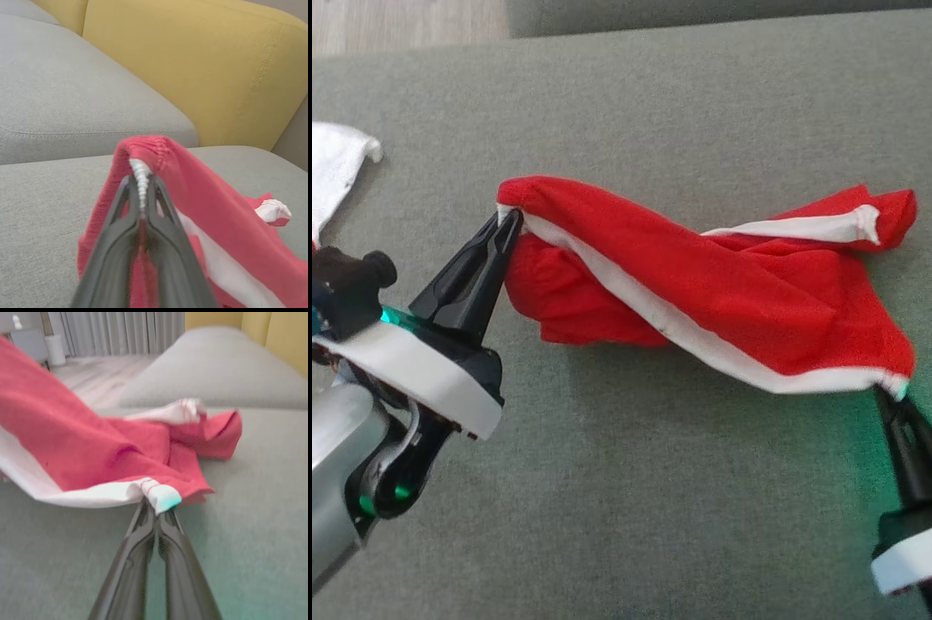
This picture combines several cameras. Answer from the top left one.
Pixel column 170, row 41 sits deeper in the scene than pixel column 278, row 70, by 220 mm.
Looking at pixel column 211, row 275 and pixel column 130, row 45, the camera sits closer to pixel column 211, row 275.
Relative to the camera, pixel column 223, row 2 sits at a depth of 813 mm.
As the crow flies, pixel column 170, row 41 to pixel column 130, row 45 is 240 mm.
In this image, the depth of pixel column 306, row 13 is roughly 880 mm.
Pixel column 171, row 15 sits 929 mm from the camera.
